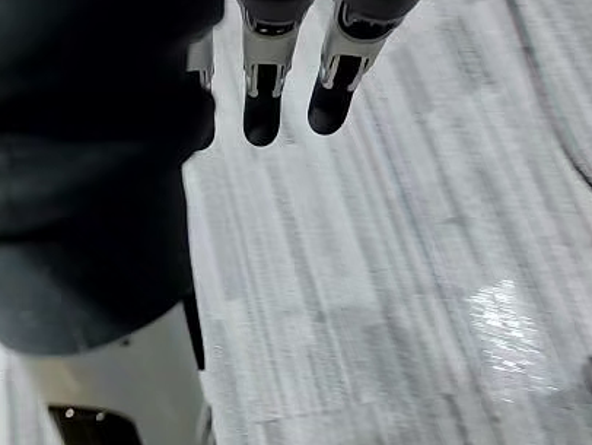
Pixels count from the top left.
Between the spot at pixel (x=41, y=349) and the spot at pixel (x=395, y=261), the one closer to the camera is the spot at pixel (x=41, y=349).
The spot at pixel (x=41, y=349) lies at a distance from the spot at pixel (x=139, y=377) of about 1.7 cm.
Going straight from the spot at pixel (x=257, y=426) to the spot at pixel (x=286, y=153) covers 43.8 cm.
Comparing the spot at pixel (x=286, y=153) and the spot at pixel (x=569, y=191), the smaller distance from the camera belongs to the spot at pixel (x=569, y=191).
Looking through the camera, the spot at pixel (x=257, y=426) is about 69.3 cm away.
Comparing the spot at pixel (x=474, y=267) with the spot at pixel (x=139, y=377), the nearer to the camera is the spot at pixel (x=139, y=377).
